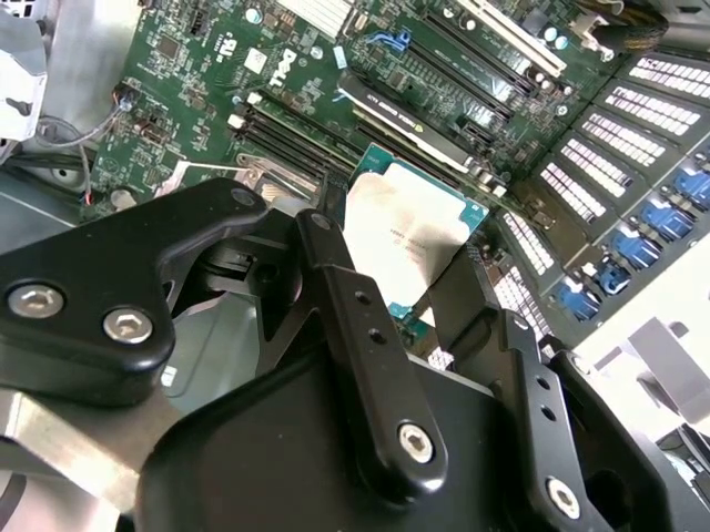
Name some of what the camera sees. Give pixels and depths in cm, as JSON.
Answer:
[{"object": "motherboard", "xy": [212, 57], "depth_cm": 29.1}, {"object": "chip", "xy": [402, 227], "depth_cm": 14.6}]

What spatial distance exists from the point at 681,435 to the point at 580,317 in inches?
52.28

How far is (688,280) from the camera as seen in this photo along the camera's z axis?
7.91 inches

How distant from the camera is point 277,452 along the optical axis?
0.198ft

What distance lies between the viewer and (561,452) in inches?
3.08

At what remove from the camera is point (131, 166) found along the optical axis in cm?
33.3

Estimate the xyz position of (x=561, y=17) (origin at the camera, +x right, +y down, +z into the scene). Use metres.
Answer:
(0.131, -0.156, 0.274)

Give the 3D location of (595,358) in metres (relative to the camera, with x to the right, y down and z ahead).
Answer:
(0.125, 0.049, 0.226)

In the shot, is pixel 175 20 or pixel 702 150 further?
pixel 175 20

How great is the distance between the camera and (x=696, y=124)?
216 mm

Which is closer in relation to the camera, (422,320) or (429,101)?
(429,101)

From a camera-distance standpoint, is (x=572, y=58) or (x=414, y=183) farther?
(x=572, y=58)

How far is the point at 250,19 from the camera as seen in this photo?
0.28 meters

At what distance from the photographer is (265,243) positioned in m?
0.11

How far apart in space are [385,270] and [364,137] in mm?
189

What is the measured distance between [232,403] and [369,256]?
9.2cm

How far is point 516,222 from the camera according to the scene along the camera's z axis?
1.044ft

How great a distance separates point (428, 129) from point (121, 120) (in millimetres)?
222
